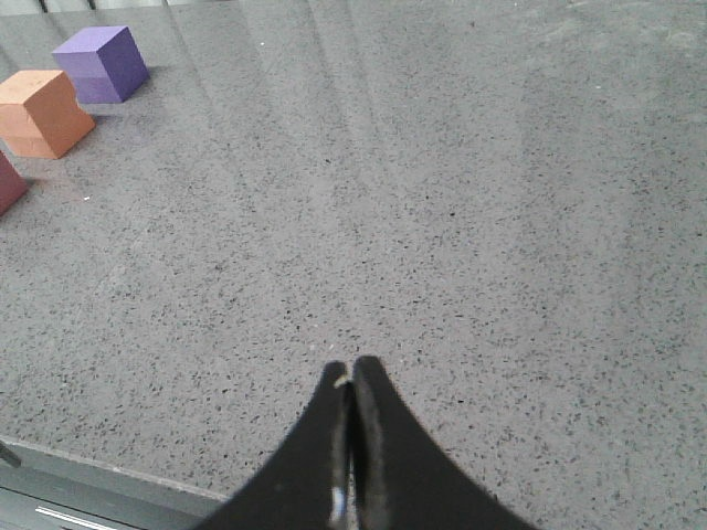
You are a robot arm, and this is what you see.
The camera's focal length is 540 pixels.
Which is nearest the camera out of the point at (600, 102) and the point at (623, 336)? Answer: the point at (623, 336)
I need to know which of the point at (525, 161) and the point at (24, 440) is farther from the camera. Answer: the point at (525, 161)
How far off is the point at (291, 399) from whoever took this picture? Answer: around 11.8 inches
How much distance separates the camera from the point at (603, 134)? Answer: around 16.4 inches
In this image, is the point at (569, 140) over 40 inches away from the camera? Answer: no
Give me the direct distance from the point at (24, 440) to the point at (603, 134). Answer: around 17.3 inches
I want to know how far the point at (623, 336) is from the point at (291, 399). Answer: around 7.2 inches
